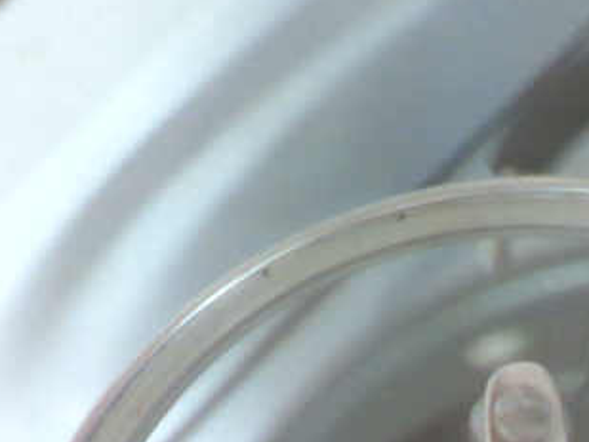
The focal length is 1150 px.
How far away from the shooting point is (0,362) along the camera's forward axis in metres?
0.244

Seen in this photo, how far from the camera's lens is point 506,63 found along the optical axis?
11.58 inches

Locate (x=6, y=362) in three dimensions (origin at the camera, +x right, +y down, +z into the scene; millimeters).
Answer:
(-61, 30, 246)

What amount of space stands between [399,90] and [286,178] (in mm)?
34

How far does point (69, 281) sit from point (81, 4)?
0.058 m

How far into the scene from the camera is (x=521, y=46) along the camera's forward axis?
0.293 m

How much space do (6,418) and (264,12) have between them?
0.349 feet

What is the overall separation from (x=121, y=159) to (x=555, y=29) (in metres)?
0.129

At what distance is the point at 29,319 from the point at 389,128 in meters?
0.097

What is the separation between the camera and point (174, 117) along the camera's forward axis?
23.1cm

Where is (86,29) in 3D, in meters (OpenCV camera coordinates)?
(-0.040, -0.037, 0.221)

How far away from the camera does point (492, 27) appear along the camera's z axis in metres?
0.280

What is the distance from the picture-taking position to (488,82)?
0.965ft

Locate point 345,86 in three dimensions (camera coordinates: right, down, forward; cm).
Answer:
(1.2, -3.0, 25.8)

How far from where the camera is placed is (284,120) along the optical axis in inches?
9.93

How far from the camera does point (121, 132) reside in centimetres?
22.5

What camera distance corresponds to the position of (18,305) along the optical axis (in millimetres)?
237
